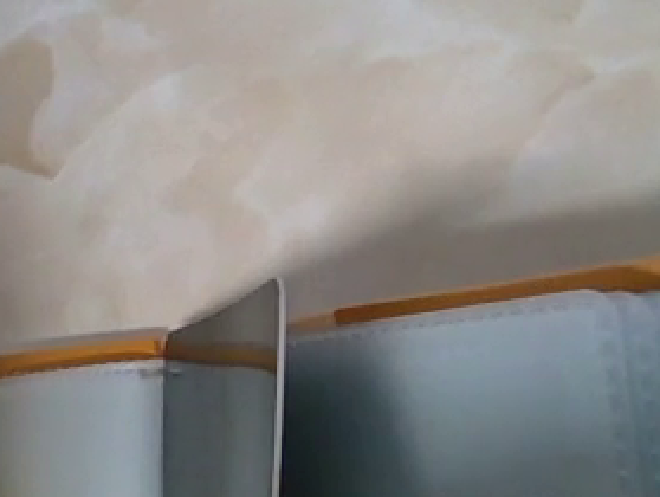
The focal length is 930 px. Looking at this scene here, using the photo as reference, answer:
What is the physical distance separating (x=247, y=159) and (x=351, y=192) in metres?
0.02

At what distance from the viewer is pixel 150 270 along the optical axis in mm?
143

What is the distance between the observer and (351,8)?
0.13 meters

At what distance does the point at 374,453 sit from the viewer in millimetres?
101

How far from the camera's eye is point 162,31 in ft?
0.49

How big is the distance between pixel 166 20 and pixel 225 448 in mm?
73

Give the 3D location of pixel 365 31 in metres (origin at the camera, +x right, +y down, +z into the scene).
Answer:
(0.004, -0.028, 0.125)

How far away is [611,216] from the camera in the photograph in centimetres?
10.2

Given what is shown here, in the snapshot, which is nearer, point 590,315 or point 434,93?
point 590,315

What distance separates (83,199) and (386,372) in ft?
0.24

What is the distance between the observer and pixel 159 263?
142 millimetres

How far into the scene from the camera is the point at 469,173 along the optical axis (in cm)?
11.3

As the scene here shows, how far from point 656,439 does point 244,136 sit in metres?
0.07

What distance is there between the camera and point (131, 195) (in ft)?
0.49

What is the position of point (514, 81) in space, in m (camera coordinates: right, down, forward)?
(0.021, -0.019, 0.111)

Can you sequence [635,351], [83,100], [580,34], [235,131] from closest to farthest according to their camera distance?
[635,351], [580,34], [235,131], [83,100]

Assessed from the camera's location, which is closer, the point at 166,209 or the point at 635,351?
the point at 635,351
